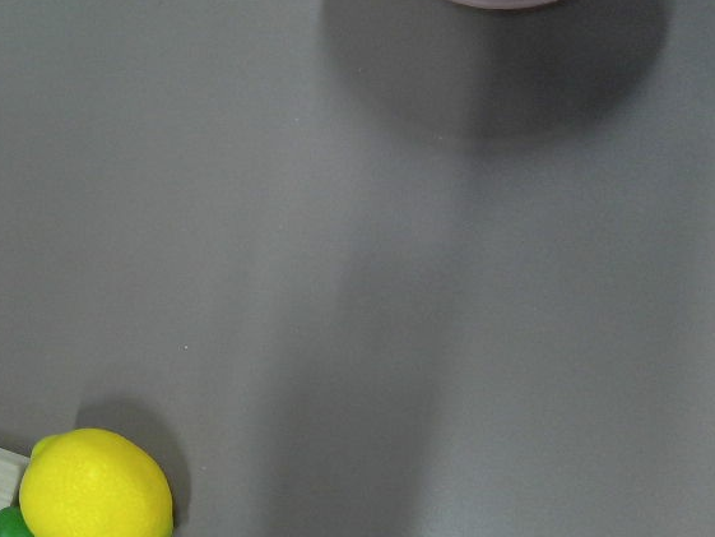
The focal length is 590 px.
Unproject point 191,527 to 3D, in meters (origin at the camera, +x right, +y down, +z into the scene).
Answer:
(-0.100, 0.156, 0.351)

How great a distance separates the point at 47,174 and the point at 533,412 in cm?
34.5

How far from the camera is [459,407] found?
33.5 cm

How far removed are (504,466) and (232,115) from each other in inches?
10.56

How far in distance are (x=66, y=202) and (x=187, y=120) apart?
98 mm

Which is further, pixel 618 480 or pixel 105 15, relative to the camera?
pixel 105 15

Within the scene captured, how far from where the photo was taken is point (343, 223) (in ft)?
1.174

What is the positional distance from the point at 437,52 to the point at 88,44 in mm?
236

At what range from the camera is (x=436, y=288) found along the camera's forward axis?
344mm

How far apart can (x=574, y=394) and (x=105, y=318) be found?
0.289 m

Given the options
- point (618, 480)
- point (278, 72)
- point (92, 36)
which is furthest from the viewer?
point (92, 36)

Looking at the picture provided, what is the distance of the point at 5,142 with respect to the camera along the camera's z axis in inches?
15.89

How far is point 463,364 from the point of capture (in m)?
0.337

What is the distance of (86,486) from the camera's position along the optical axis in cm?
30.7

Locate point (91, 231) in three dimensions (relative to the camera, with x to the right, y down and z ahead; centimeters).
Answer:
(-17.5, -2.4, 38.6)

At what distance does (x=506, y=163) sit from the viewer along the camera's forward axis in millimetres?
346

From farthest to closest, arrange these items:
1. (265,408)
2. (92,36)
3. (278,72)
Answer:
(92,36)
(278,72)
(265,408)

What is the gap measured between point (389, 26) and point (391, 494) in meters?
0.281

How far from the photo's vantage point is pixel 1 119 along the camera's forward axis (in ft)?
1.333

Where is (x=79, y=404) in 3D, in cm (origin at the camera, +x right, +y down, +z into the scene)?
(-17.7, 8.7, 37.2)

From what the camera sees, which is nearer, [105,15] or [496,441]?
[496,441]

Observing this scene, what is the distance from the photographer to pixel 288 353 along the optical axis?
354mm

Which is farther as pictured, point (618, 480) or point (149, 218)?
point (149, 218)
